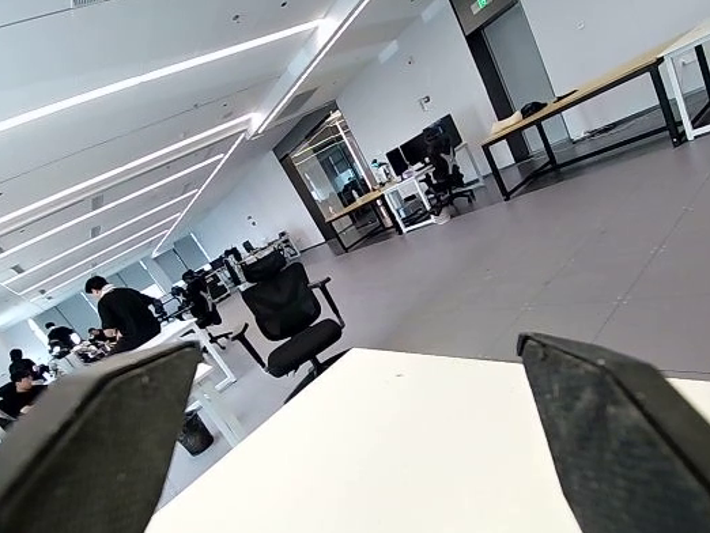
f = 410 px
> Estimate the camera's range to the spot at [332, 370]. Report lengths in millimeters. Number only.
941
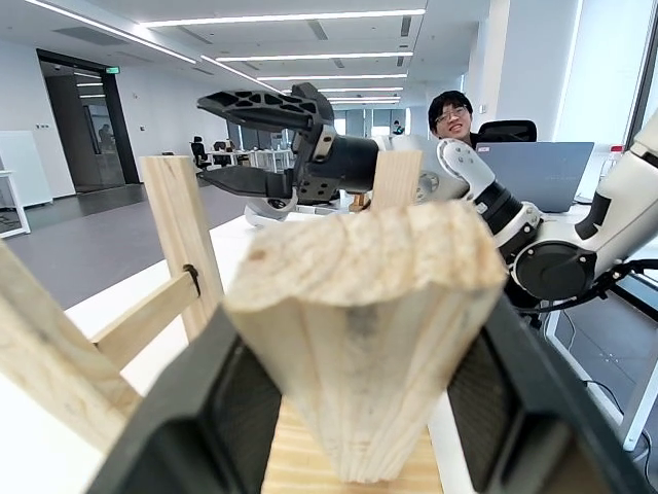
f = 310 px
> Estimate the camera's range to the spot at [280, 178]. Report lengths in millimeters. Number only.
278
